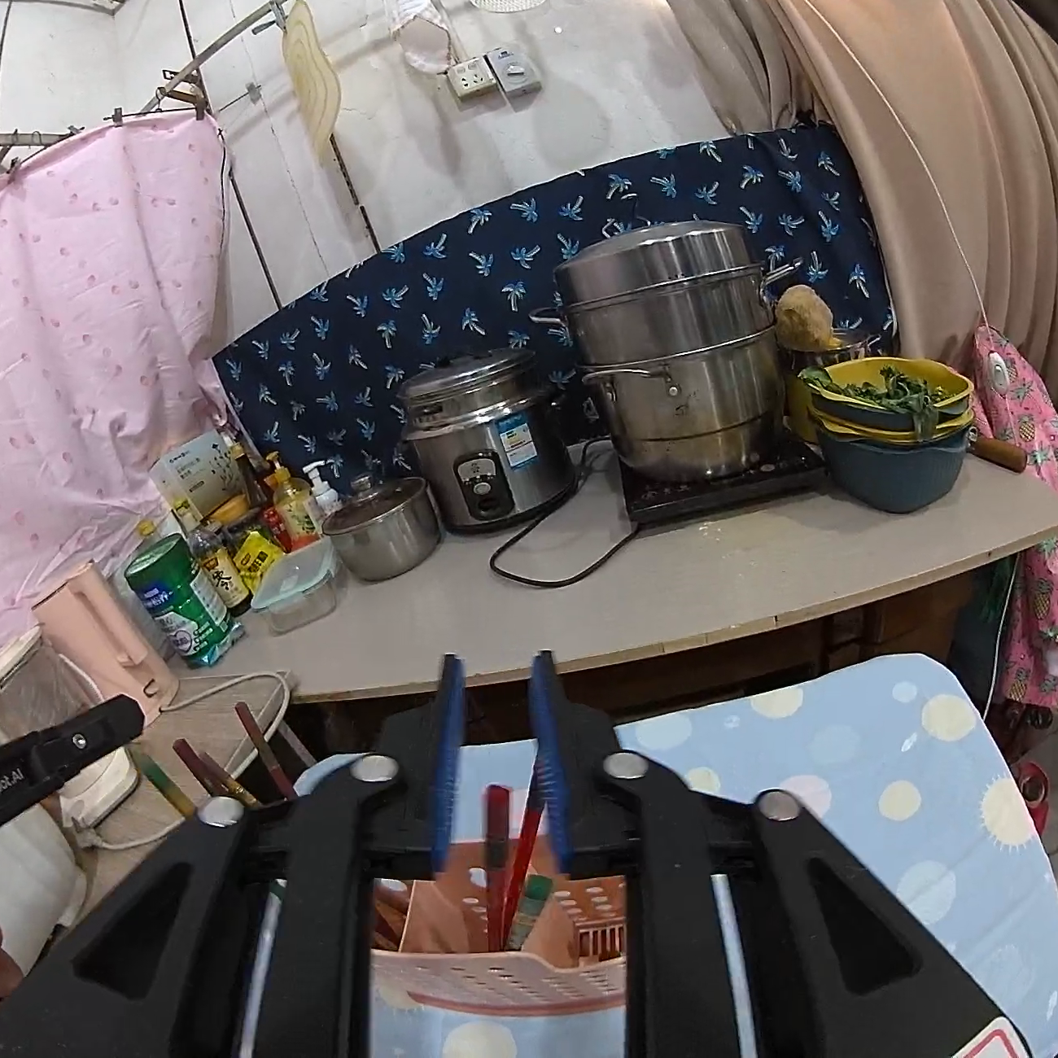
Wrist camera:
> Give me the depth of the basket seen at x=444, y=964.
171 mm
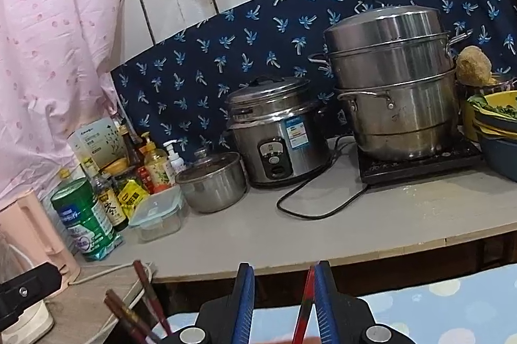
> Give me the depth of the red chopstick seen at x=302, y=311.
243 mm
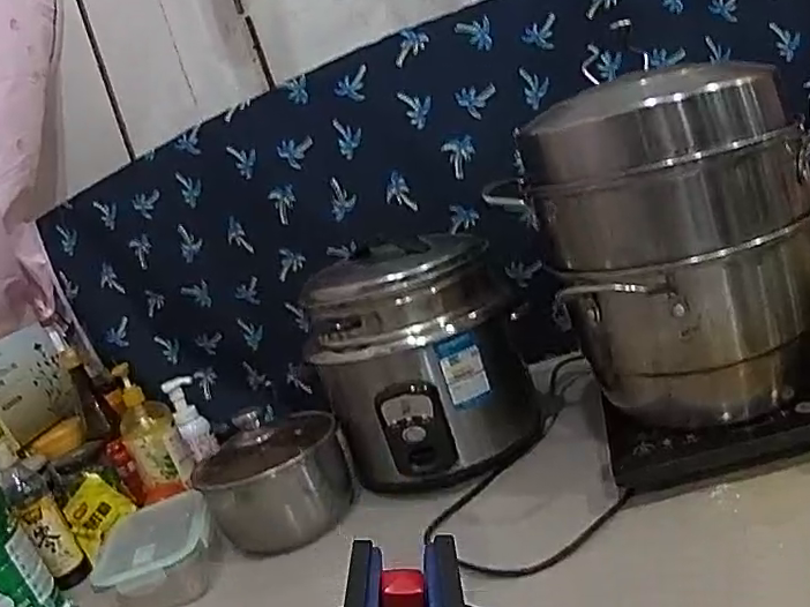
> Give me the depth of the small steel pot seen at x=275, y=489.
789 mm
